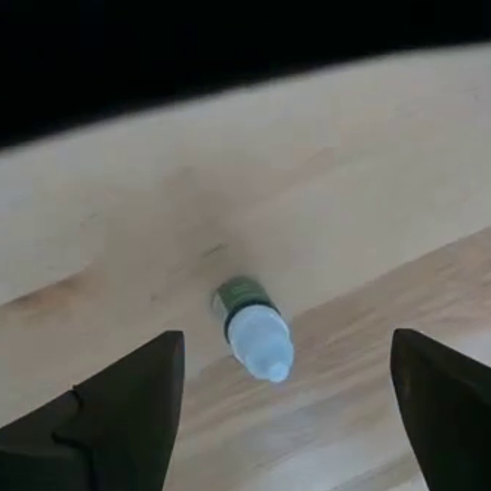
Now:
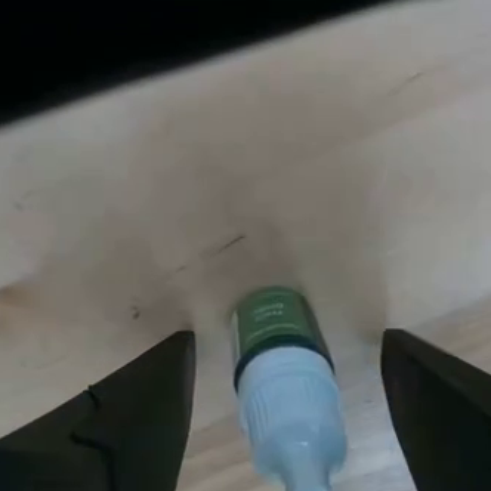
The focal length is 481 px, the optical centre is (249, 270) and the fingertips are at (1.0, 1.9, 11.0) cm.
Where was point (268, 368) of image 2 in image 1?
[245, 319]
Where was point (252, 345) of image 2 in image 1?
[235, 306]
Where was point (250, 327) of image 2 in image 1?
[231, 297]
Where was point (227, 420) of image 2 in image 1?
[219, 362]
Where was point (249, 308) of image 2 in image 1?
[228, 288]
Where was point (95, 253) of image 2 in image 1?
[129, 256]
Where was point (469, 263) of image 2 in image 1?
[367, 255]
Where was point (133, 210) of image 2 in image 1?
[155, 228]
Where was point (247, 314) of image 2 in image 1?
[227, 291]
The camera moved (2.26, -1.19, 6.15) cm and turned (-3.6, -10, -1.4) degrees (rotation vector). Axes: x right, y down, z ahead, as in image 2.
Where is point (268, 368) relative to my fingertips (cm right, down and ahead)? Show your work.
Same point in image 1: (245, 319)
Lens distortion: small
With the camera's turn undone = (245, 319) rotated by (3.6, 10, 1.4) degrees = (329, 290)
Disparity in y = 290 - 368 = -78 px
Pixels from centre = 290 - 270 = 20 px
Depth = (focal length * move down - pixels from centre * move ahead) / disparity = (481 * (-1.19) - 20 * 6.15) / (-78) = (-572.39 - 123) / (-78) = -695.39 / (-78) = 8.9 cm
Right of the camera = (x - centre x) * depth / focal length = (268 - 249) * 8.9 / 481 = 0.4 cm
Down from the camera = (y - centre y) * depth / focal length = (368 - 270) * 8.9 / 481 = 1.8 cm
Offset = (right, down, depth) - fingertips = (0.4, 1.8, 8.9) - (1.0, 1.9, 11.0) = (-0.6, -0.1, -2.1) cm
Between the fingers? yes
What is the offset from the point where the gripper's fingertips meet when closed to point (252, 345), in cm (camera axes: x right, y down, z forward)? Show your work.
Same point in image 1: (235, 306)
Lens distortion: small
With the camera's turn undone = (235, 306) rotated by (3.6, 10, 1.4) degrees = (319, 277)
Disparity in y = 277 - 345 = -68 px
Pixels from centre = 277 - 270 = 7 px
Depth = (focal length * move down - pixels from centre * move ahead) / disparity = (481 * (-1.19) - 7 * 6.15) / (-68) = (-572.39 - 43.05) / (-68) = -615.44 / (-68) = 9.1 cm
Right of the camera = (x - centre x) * depth / focal length = (252 - 249) * 9.1 / 481 = 0.1 cm
Down from the camera = (y - centre y) * depth / focal length = (345 - 270) * 9.1 / 481 = 1.4 cm
Offset = (right, down, depth) - fingertips = (0.1, 1.4, 9.1) - (1.0, 1.9, 11.0) = (-0.9, -0.5, -1.9) cm
Between the fingers? maybe
